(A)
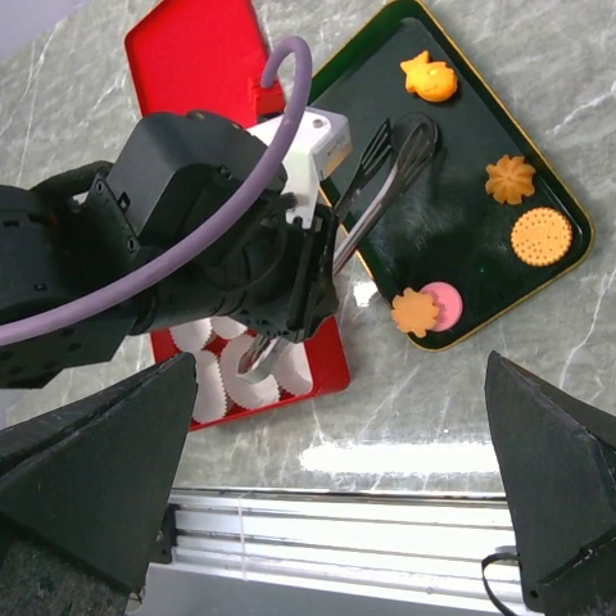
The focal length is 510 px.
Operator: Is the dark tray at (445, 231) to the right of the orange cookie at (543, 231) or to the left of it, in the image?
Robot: Left
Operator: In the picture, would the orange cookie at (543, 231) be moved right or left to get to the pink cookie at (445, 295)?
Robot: Left
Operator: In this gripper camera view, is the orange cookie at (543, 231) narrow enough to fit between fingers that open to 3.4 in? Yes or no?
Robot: Yes
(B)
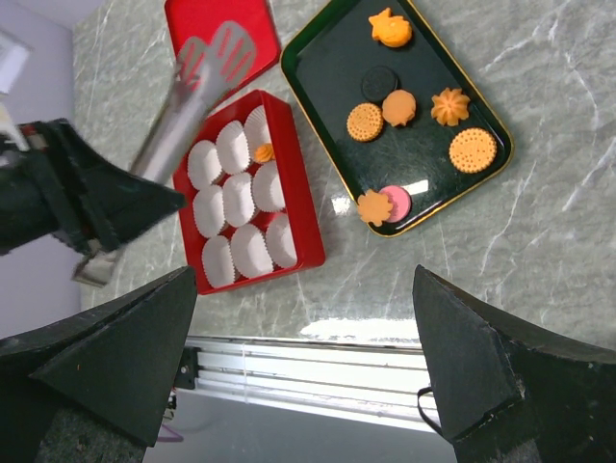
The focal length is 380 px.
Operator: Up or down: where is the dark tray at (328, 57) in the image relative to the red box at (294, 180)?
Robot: Up
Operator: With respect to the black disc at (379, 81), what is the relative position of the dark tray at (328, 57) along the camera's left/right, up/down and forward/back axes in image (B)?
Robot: 2.4 in to the left, 2.0 in up, 1.8 in forward
